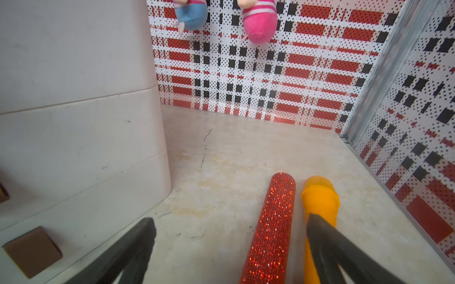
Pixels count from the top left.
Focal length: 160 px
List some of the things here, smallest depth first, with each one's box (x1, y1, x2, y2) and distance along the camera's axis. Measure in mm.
- white cabinet: [0, 0, 171, 283]; 138 mm
- red glitter stick: [239, 173, 296, 284]; 155 mm
- yellow plastic baton: [301, 176, 340, 284]; 218 mm
- pink plush doll: [237, 0, 278, 44]; 322 mm

